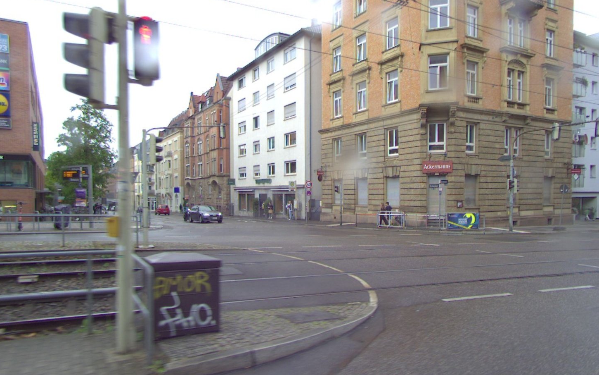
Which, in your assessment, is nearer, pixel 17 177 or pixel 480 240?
pixel 480 240

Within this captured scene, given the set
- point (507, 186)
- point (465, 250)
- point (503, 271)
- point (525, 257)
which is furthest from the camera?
point (507, 186)

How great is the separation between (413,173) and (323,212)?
34.7 feet

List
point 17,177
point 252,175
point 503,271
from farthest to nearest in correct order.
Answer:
point 252,175, point 17,177, point 503,271

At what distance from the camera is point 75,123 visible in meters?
36.8

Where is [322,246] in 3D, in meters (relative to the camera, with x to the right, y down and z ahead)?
(0.72, 1.82, 13.11)

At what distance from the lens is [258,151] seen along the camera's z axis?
156ft

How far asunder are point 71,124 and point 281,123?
66.2 feet

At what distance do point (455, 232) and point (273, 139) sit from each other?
26114 millimetres

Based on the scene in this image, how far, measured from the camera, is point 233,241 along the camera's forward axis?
14.4 metres

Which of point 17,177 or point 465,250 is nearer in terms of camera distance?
point 465,250

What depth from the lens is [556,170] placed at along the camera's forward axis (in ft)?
109

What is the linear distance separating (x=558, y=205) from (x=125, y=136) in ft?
121

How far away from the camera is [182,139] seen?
7665cm

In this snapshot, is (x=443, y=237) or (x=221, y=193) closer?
(x=443, y=237)

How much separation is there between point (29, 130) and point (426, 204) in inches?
1345

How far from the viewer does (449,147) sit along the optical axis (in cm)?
2691

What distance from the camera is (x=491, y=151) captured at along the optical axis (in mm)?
28963

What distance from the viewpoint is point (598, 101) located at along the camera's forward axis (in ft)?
145

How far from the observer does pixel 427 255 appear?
12.0 m

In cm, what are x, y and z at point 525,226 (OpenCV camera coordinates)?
(1473, 250, 2760)

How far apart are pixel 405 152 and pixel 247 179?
26080mm

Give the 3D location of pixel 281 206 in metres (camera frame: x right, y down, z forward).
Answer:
(-2.10, 2.05, 45.38)
